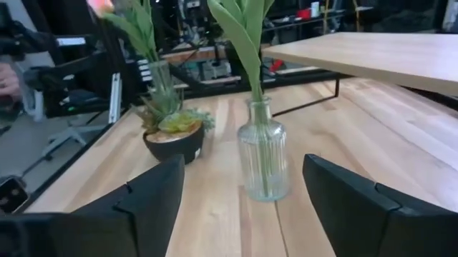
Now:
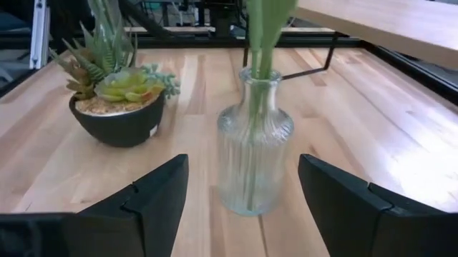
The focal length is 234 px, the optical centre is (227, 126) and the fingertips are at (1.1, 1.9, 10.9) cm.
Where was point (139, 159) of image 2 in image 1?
[188, 174]
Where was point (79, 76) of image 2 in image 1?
[148, 119]
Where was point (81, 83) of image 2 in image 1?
[150, 123]
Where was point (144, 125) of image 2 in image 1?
[191, 147]
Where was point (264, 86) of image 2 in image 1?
[261, 105]
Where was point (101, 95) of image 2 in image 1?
[163, 128]
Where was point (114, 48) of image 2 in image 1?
[169, 98]
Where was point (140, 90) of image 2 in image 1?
[187, 122]
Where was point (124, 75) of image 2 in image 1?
[176, 115]
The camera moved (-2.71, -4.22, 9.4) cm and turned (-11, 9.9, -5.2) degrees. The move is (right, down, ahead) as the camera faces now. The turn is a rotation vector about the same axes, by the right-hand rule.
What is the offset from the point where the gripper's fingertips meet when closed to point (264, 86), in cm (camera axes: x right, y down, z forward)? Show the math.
Same point in image 1: (261, 105)
Lens distortion: small
Without the rotation = (261, 105) rotated by (11, -9.9, 5.2) degrees = (225, 60)
Parallax in x = 225 - 264 = -39 px
Pixels from centre = 225 - 227 = -2 px
Depth = (focal length * move right - pixels from centre * move ahead) / parallax = (234 * (-2.71) - (-2) * 9.4) / (-39) = (-634.14 - (-18.8)) / (-39) = -615.34 / (-39) = 15.8 cm
Right of the camera = (x - centre x) * depth / focal length = (264 - 227) * 15.8 / 234 = 2.5 cm
Down from the camera = (y - centre y) * depth / focal length = (86 - 126) * 15.8 / 234 = -2.7 cm
From the fingertips = (right, down, depth) - fingertips = (2.5, -2.7, 15.8) - (1.1, 1.9, 10.9) = (1.4, -4.6, 4.9) cm
Between the fingers? no
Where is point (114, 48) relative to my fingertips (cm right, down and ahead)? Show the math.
Same point in image 1: (169, 98)
Lens distortion: small, but the shift is too small to rely on once the turn is undone
Depth: about 26.2 cm
Right of the camera: about -12.9 cm
Down from the camera: about -8.8 cm
From the fingertips = (right, down, depth) - fingertips = (-12.9, -8.8, 26.2) - (1.1, 1.9, 10.9) = (-14.0, -10.7, 15.3) cm
Between the fingers? no
